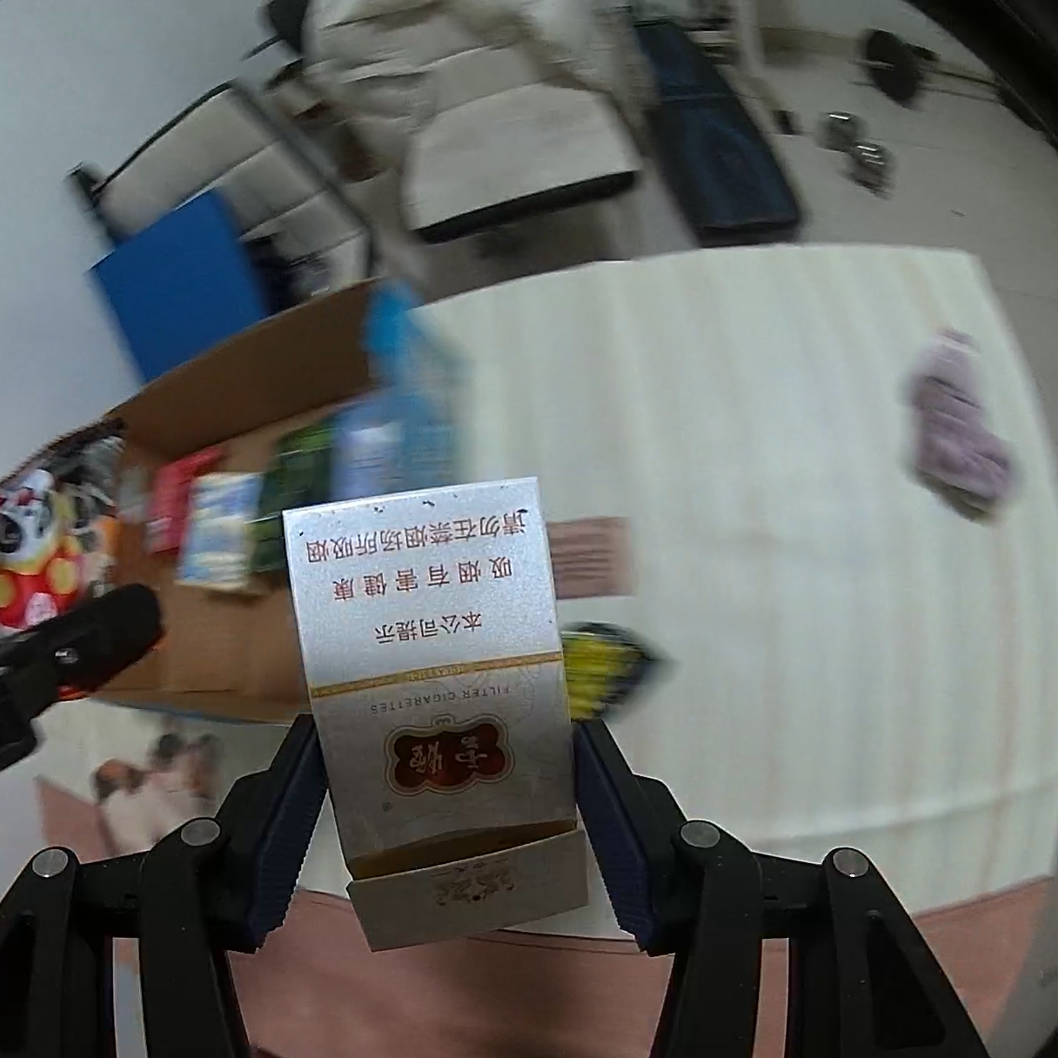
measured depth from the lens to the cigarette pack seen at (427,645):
11.3 cm
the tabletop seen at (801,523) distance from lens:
26.1 cm
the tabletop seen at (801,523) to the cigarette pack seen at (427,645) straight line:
26.1 cm
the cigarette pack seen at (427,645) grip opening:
5.5 cm
